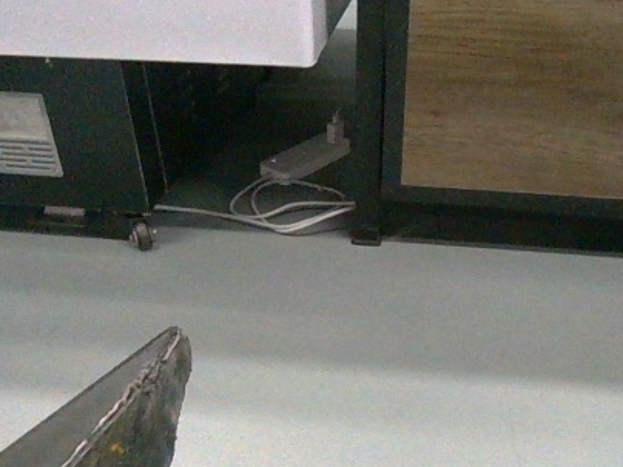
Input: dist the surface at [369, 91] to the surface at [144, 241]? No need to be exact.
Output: 463 mm
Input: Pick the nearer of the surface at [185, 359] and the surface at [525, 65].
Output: The surface at [185, 359]
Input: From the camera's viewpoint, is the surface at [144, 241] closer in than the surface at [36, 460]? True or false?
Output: False
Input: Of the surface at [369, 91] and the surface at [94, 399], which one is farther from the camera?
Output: The surface at [369, 91]
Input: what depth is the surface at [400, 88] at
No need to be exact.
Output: 881 mm
